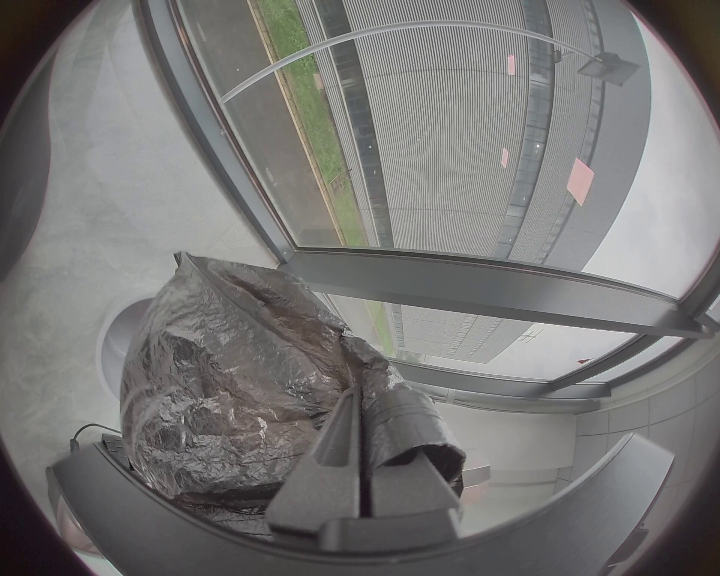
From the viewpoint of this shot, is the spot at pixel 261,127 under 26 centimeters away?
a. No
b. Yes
a. No

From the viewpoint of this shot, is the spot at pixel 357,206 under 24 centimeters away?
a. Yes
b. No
b. No

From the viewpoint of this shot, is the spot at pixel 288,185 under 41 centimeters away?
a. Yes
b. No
b. No

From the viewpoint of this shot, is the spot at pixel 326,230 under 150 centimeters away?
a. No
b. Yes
b. Yes

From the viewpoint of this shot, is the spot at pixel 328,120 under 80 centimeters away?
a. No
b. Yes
b. Yes

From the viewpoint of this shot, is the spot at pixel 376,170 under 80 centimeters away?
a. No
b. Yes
b. Yes

